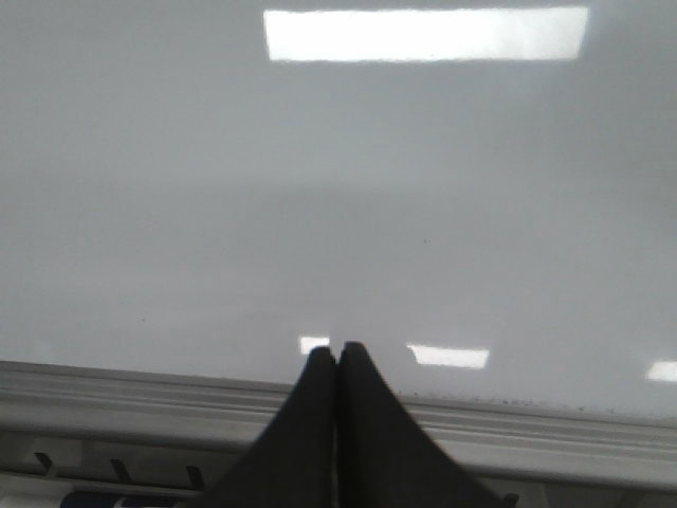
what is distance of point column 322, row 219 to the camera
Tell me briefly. About 24.2 cm from the camera.
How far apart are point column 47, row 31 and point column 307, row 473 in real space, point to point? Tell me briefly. Just about 25.7 cm.
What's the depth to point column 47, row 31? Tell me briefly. About 24.5 cm.
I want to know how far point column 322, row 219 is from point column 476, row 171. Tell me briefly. Just about 7.4 cm.
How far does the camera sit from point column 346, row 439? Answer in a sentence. I'd estimate 9.1 cm.
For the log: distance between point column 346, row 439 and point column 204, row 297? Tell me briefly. Estimated: 16.7 cm.
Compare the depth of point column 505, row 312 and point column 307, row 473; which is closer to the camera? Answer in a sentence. That would be point column 307, row 473.
